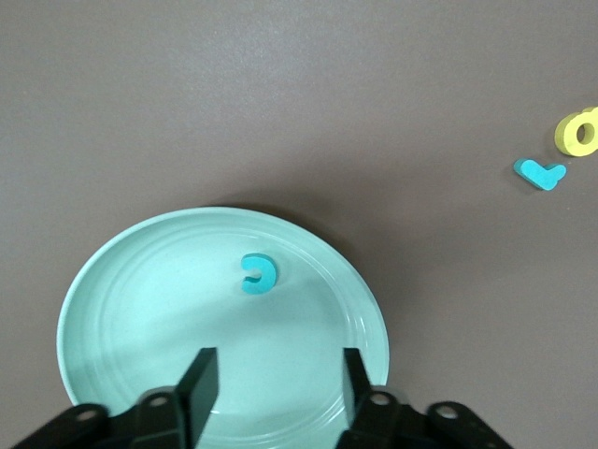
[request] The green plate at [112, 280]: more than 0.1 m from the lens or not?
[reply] yes
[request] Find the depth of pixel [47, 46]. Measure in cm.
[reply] The depth is 19.1 cm.
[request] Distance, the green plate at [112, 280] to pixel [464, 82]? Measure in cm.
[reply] They're about 23.5 cm apart.
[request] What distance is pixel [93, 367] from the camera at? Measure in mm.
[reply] Estimated at 230 mm.
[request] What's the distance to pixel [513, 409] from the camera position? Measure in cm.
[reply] I'd say 26.4 cm.
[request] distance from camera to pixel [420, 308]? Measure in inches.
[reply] Close to 9.4 in.
